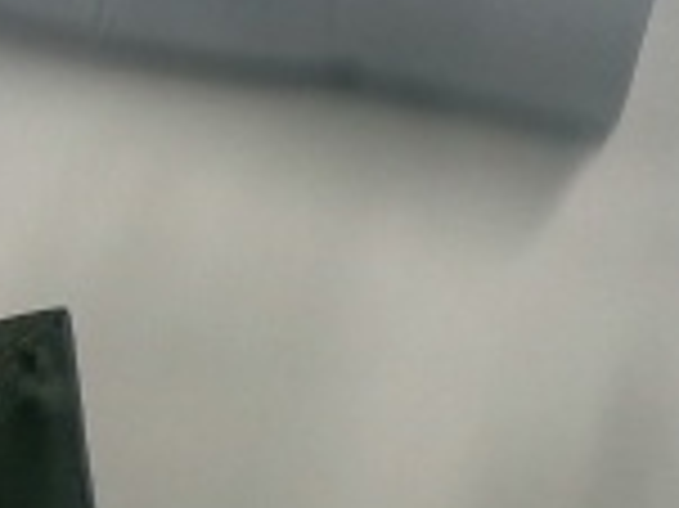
The z-distance from the camera to the spot at pixel column 613, row 303 is 18.4 centimetres.
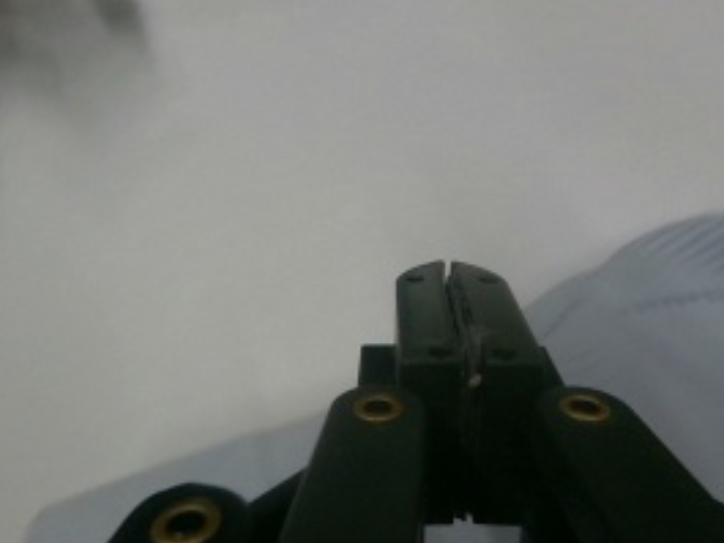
The z-distance from the camera to the spot at pixel column 17, row 42 is 32.1 centimetres.
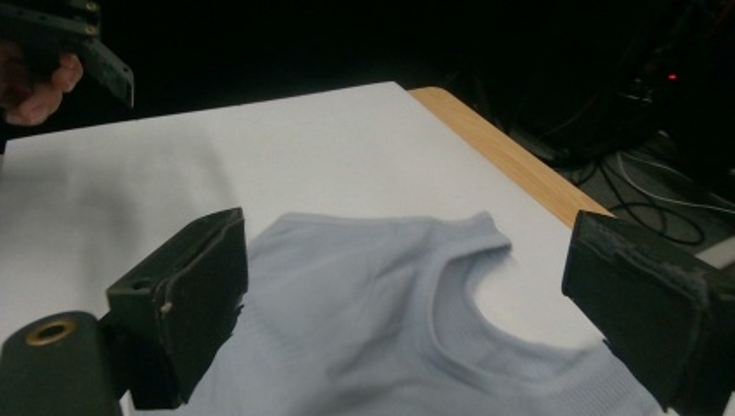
The z-distance from the camera to the spot at pixel column 481, row 286 is 33.0 centimetres.
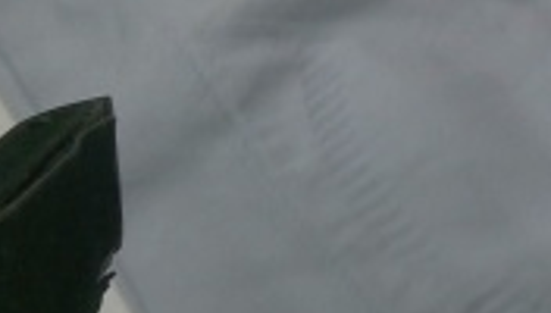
The z-distance from the camera to the spot at pixel column 358, row 142 is 23.8 centimetres.
